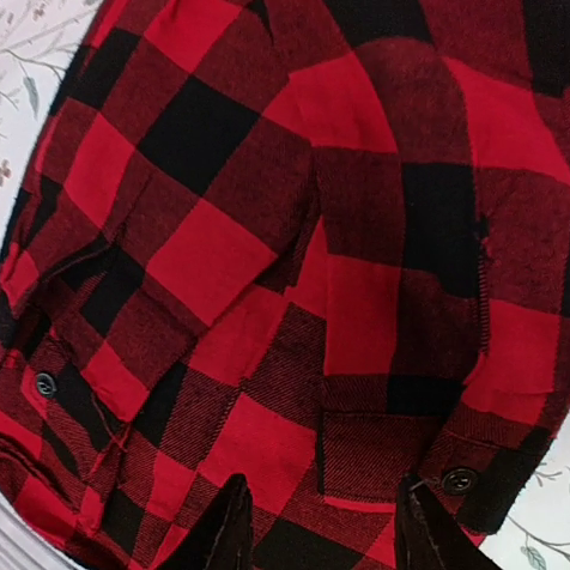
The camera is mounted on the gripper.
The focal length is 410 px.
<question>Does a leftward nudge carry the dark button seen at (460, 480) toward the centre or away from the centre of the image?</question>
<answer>Toward the centre</answer>
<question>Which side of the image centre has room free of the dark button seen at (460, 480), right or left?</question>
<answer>Left</answer>
